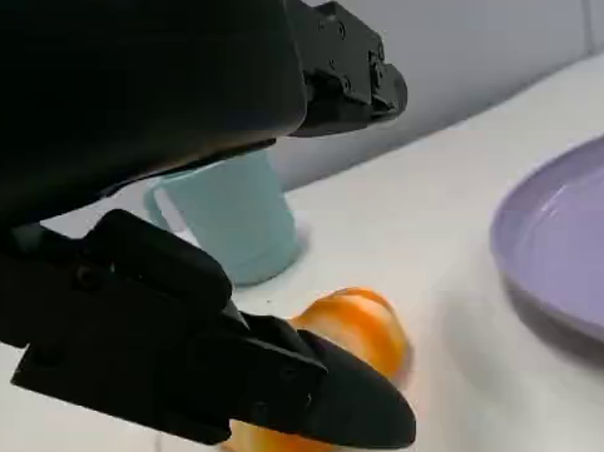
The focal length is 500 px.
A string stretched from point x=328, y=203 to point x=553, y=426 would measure 32.7 centimeters.
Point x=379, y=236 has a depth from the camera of 38.1 centimeters.
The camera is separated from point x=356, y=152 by 55.8 centimeters.
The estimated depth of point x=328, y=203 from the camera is 48.5 centimeters.
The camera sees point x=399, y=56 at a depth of 52.5 centimeters.
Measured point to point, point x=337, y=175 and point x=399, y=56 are 14.0 centimeters apart.
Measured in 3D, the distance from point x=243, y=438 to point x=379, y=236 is 20.6 centimeters.
